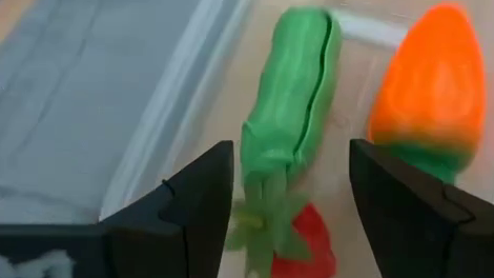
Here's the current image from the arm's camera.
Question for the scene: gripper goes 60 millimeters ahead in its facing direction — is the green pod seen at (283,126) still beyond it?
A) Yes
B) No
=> B
